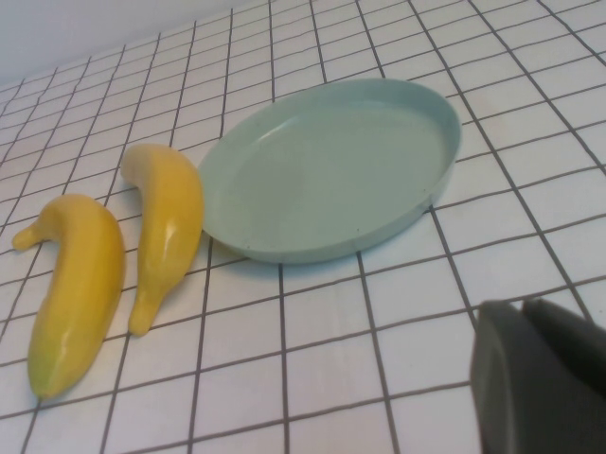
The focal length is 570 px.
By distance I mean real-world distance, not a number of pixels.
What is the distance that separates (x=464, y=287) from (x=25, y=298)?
1.010 ft

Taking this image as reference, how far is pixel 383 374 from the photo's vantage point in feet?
0.925

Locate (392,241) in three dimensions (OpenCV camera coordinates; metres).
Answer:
(0.055, 0.001, 0.349)

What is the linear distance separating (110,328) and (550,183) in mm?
285

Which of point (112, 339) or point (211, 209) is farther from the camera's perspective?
point (211, 209)

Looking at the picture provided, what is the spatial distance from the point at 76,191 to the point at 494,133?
358 millimetres

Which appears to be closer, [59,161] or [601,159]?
[601,159]

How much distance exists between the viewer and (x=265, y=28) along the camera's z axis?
68.8cm

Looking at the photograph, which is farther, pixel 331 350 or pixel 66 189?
pixel 66 189

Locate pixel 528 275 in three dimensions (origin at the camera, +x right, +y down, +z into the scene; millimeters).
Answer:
(118, 19, 301)

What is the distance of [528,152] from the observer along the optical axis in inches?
14.77

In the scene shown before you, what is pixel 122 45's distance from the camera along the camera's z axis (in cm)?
80.1

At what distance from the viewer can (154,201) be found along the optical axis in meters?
0.365

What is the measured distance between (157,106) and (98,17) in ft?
0.842

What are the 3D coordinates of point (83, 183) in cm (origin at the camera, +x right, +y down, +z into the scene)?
(-19.8, -5.1, 52.7)

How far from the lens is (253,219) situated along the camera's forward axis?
0.404m

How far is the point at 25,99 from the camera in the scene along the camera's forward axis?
29.64 inches

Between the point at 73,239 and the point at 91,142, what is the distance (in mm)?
240

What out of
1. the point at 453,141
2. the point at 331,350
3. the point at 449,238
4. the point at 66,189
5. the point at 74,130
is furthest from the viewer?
the point at 74,130

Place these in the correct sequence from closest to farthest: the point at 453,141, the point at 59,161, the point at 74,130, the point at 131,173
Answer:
the point at 453,141
the point at 131,173
the point at 59,161
the point at 74,130

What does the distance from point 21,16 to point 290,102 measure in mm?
492

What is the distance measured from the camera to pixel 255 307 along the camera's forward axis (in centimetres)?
34.2

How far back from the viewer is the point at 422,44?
53.4cm
